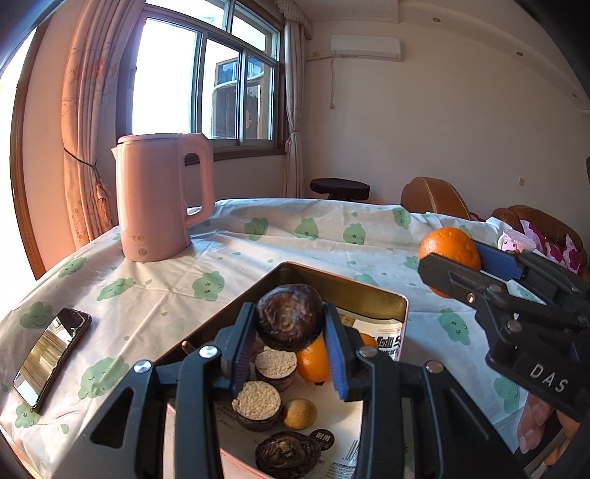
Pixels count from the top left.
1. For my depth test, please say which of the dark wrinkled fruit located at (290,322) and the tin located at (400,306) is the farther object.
the tin
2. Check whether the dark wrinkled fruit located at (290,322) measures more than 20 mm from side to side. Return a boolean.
true
